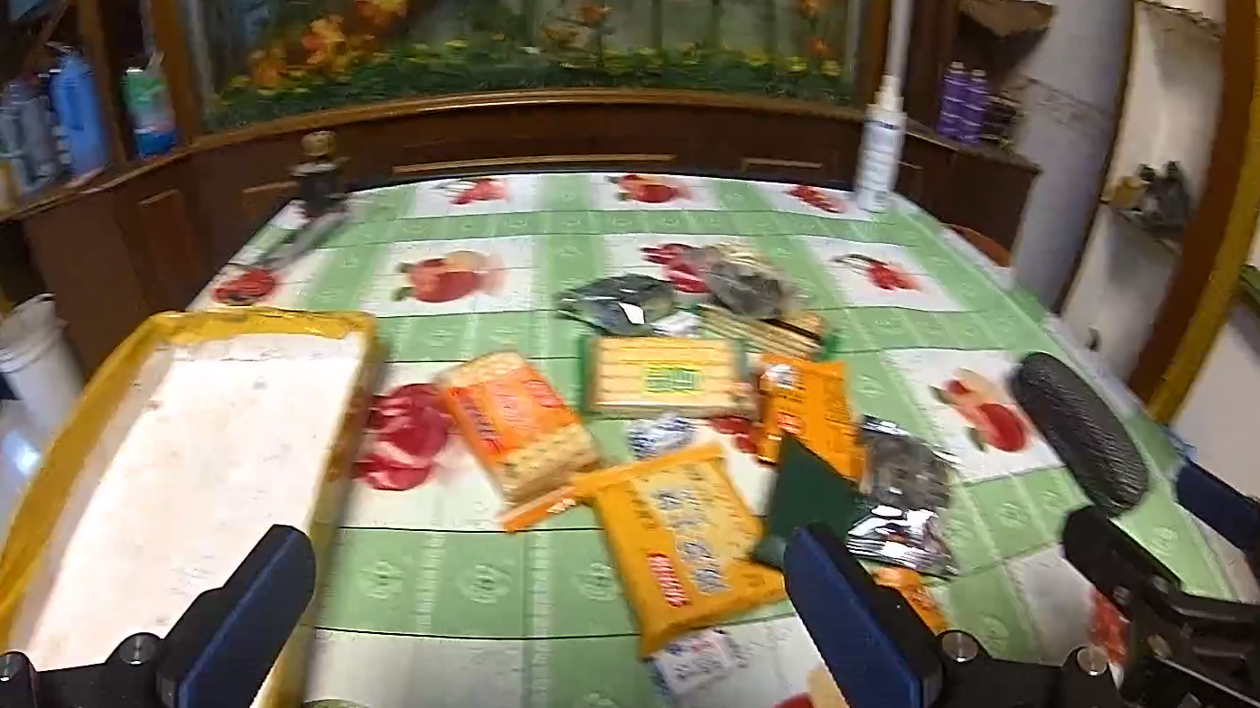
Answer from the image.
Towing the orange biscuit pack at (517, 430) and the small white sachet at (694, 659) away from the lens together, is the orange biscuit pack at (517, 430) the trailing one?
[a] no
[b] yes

a

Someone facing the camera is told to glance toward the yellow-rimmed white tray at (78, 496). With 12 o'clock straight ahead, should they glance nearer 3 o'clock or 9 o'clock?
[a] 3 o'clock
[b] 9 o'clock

a

